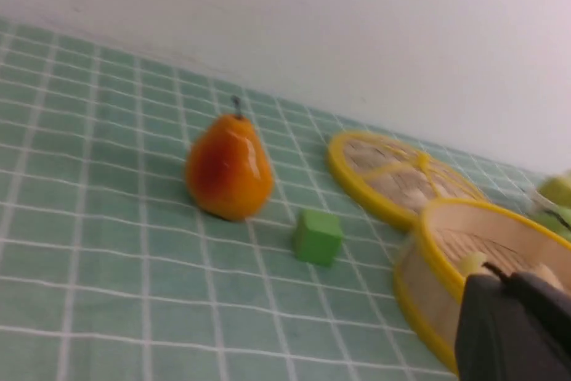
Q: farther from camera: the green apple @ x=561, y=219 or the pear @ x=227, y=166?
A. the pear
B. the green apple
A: B.
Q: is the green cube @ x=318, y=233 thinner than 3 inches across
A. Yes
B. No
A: A.
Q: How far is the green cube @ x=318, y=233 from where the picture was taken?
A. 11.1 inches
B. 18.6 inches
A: B.
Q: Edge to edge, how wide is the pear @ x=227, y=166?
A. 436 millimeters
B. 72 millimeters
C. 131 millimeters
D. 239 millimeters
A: B.
